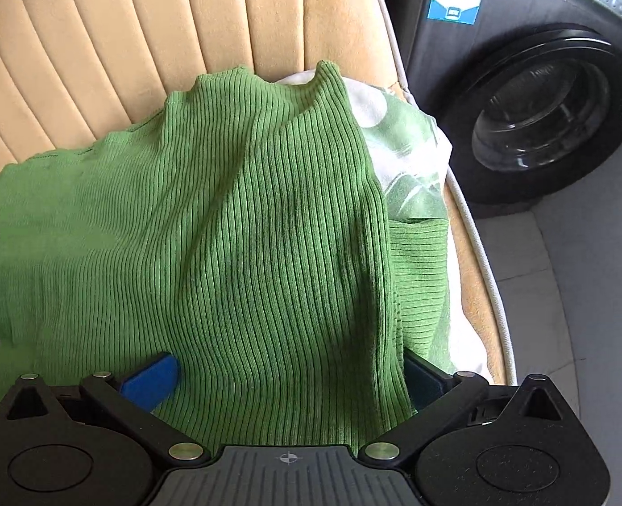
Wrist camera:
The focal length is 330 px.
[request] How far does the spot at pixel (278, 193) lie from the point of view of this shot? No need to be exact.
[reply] That's 14 centimetres.
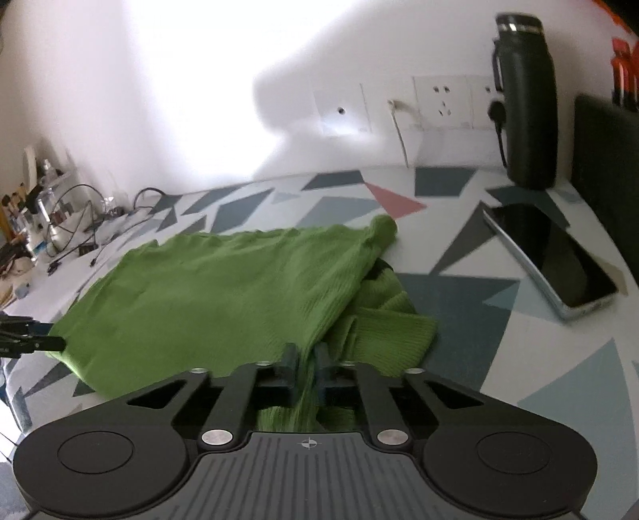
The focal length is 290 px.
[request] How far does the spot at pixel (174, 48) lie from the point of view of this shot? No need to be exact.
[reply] That's 43 centimetres.
